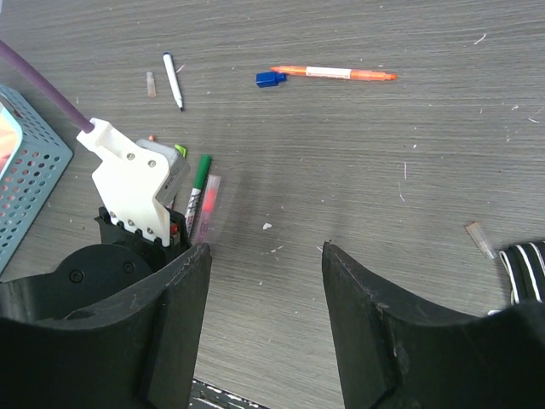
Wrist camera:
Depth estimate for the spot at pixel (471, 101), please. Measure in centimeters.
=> 30.4 cm.
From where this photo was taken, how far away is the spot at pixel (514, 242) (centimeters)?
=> 28.3 cm.
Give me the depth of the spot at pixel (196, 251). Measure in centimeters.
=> 13.0 cm.
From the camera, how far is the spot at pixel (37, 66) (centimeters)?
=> 54.9 cm.
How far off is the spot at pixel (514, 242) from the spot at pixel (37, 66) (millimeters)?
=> 703 mm.
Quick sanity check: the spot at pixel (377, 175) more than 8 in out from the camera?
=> Yes.
